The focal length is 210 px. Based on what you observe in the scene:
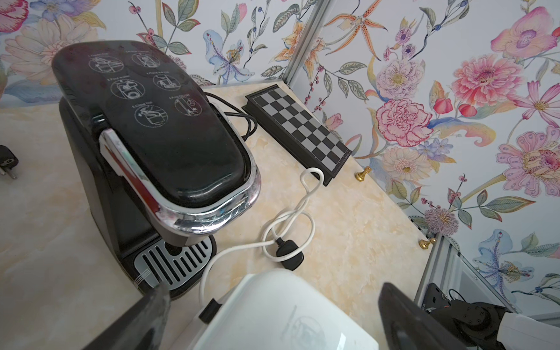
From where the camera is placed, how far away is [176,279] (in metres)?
0.293

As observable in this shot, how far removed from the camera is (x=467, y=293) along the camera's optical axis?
1.905ft

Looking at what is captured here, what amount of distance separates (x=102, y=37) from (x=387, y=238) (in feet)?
2.438

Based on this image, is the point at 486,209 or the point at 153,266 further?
the point at 486,209

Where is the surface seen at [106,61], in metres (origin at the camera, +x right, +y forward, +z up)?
(-0.143, 0.173, 0.087)

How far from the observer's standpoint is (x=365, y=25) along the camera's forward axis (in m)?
0.648

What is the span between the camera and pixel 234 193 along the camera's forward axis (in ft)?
0.542

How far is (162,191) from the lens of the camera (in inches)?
5.61

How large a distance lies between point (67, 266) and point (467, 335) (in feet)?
2.011

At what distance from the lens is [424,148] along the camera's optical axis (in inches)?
25.49

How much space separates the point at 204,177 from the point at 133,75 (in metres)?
0.104

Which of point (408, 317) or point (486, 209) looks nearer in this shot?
point (408, 317)

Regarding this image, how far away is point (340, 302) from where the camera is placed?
406mm

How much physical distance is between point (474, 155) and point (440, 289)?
13.29 inches

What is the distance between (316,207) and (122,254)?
1.248 feet

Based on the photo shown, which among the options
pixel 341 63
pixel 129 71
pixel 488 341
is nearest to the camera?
pixel 129 71

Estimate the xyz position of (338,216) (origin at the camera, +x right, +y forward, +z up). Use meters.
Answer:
(0.144, 0.534, -0.095)

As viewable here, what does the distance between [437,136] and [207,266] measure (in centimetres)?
67.1

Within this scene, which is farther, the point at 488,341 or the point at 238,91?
the point at 238,91

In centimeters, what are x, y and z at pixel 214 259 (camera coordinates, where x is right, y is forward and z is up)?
(-9.6, 30.9, -11.5)

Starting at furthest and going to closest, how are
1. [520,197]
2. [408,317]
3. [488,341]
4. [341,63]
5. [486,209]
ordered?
1. [341,63]
2. [486,209]
3. [520,197]
4. [488,341]
5. [408,317]

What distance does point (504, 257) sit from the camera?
0.605 m

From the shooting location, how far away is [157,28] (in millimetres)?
436
